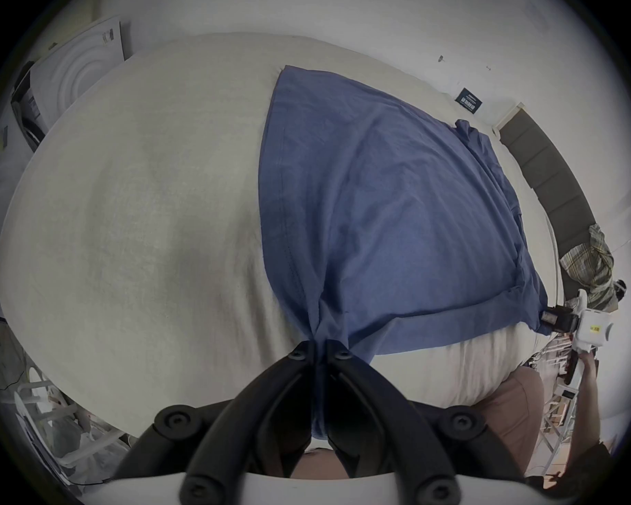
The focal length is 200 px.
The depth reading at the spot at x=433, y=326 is 16.6 centimeters.
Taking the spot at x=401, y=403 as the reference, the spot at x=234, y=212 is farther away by 10.1 centimeters.
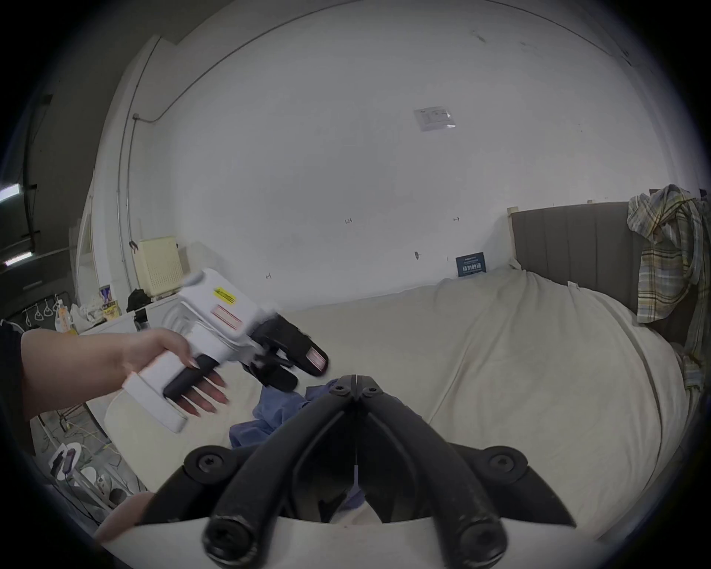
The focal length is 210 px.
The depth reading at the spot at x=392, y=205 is 112.3 centimeters.
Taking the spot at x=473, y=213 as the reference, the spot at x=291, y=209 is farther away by 20.7 centimeters.
